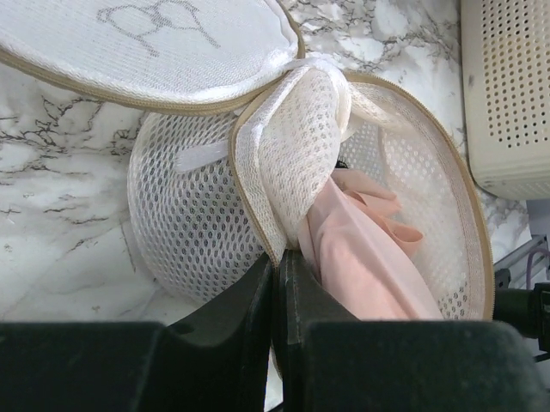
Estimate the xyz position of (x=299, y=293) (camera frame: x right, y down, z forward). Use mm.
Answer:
(6, 23, 95)

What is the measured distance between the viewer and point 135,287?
8.57 inches

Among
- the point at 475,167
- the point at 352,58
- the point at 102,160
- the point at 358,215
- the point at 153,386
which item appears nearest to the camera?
the point at 153,386

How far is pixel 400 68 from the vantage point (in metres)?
0.42

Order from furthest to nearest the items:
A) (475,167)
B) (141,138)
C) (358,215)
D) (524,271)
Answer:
(524,271) → (475,167) → (141,138) → (358,215)

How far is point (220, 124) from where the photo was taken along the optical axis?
0.525 feet

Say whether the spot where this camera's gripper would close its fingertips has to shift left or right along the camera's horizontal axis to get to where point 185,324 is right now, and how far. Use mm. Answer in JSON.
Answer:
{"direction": "left", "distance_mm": 20}

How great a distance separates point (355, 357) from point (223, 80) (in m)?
0.15

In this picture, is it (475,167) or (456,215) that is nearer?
(456,215)

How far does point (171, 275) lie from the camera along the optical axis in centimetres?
19.1

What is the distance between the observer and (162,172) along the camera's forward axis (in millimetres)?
177

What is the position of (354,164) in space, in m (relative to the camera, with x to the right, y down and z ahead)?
(0.045, -0.023, 0.207)

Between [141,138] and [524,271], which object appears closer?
[141,138]

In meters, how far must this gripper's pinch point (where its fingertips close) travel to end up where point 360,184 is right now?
0.07

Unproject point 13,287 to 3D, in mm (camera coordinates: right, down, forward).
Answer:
(-124, 39, 183)

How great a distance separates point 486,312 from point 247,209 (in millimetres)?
126

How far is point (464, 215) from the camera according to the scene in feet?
0.61

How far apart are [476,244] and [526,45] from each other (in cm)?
41.2

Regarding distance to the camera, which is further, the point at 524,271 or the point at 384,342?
the point at 524,271

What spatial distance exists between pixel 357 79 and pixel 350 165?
0.05 m

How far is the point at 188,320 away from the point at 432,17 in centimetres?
54.0

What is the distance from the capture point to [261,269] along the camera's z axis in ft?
0.38

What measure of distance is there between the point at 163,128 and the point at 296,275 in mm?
107

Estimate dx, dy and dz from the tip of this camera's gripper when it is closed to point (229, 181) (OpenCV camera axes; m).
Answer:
(-0.020, -0.030, 0.002)

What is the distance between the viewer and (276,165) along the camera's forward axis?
14.0 cm

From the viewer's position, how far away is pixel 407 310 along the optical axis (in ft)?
0.41

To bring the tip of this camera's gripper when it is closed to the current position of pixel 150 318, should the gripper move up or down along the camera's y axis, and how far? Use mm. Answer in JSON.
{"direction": "down", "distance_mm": 45}
